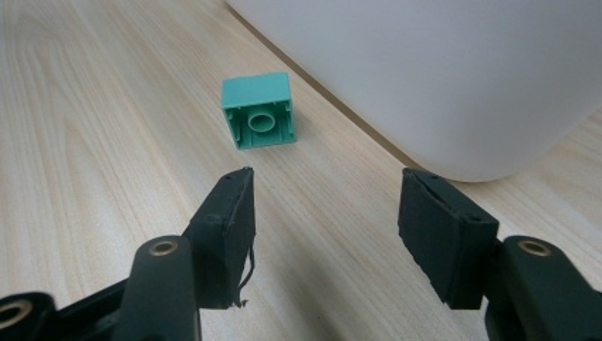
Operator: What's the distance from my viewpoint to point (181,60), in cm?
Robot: 20.9 centimeters
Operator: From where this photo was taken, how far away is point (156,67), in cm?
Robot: 20.6 centimeters
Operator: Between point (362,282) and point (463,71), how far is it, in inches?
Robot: 3.3 inches
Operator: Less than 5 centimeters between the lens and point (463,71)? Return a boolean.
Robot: False
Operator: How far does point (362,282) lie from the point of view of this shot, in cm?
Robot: 12.4 centimeters
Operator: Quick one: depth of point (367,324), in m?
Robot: 0.115 meters
